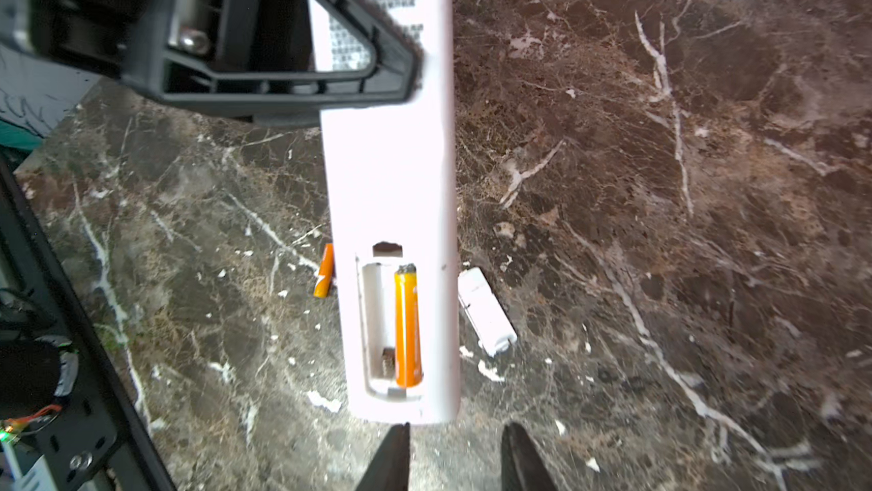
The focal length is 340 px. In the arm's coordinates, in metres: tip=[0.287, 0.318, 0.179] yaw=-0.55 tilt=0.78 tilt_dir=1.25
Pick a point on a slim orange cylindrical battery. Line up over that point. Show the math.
Slim orange cylindrical battery: at (407, 309)
Where the gripper would land: (497, 388)
Error right in the image ≈ -0.022 m
Error up in the image ≈ 0.037 m
Image right, in the arm's axes = (cos(yaw), sin(yaw)) = (cos(-0.55), sin(-0.55)) = (0.853, -0.523)
Image up, in the arm's axes = (-sin(yaw), cos(yaw)) = (0.523, 0.853)
Move = error right × image right + error up × image up = -0.022 × (0.853, -0.523) + 0.037 × (0.523, 0.853) = (0.001, 0.043) m
Goal = tip + move = (0.287, 0.318) + (0.001, 0.043) = (0.288, 0.361) m
Distance to move = √(0.001² + 0.043²) = 0.043 m
Lined up before the move (within 0.02 m)? 0.043 ≥ 0.02, so no
